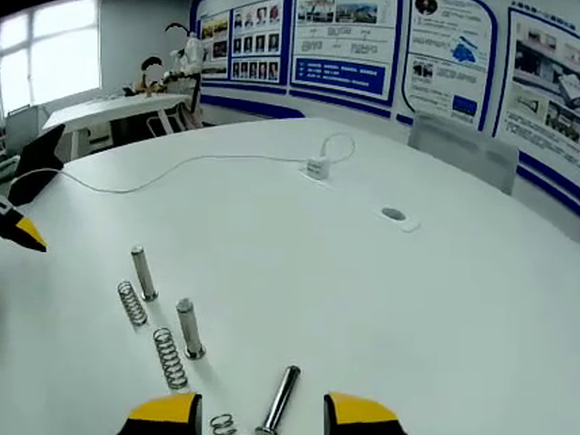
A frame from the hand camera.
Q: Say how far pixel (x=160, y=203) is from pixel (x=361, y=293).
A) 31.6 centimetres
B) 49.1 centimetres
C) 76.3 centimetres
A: A) 31.6 centimetres
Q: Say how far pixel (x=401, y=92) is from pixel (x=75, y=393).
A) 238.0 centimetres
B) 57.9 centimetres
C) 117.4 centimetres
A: A) 238.0 centimetres
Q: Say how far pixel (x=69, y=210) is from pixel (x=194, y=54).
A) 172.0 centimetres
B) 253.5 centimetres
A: B) 253.5 centimetres
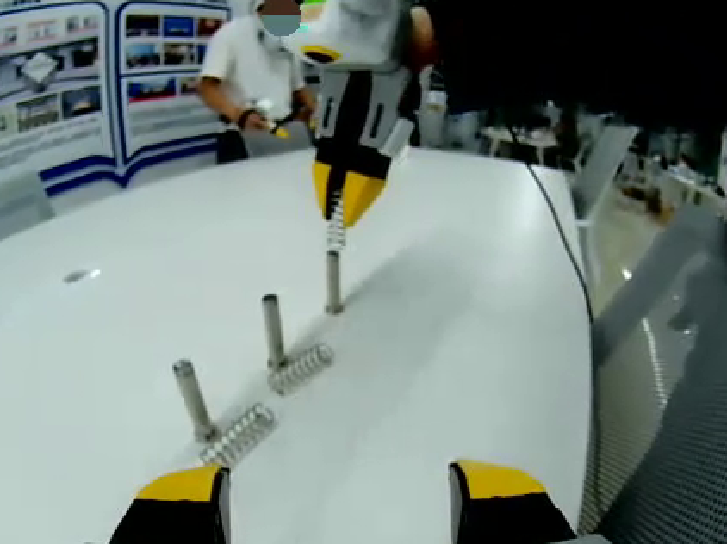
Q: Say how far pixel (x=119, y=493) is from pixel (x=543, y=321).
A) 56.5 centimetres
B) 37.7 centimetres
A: B) 37.7 centimetres
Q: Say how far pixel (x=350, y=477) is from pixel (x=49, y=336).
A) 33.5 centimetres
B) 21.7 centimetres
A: A) 33.5 centimetres
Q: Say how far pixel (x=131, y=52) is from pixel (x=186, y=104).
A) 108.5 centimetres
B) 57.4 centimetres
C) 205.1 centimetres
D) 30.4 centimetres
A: B) 57.4 centimetres
